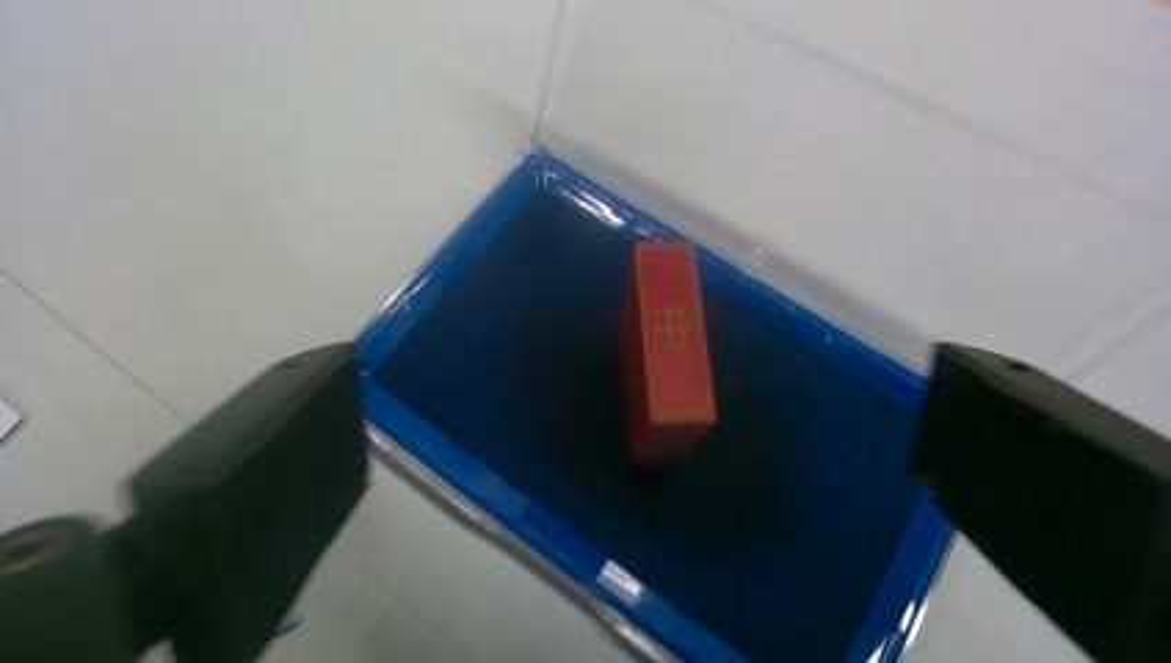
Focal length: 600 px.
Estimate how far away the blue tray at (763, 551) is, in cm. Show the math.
Physical size ≈ 13.2 cm
Opposite edges: (413, 284), (926, 593)
Apparent size = sqrt((926 - 413)^2 + (593 - 284)^2) = 599 px
Distance = focal length * physical size / apparent size = 600 * 13.2 / 599 = 13.2 cm
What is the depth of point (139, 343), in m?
0.16
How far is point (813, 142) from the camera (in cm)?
18.6
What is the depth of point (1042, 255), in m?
0.17
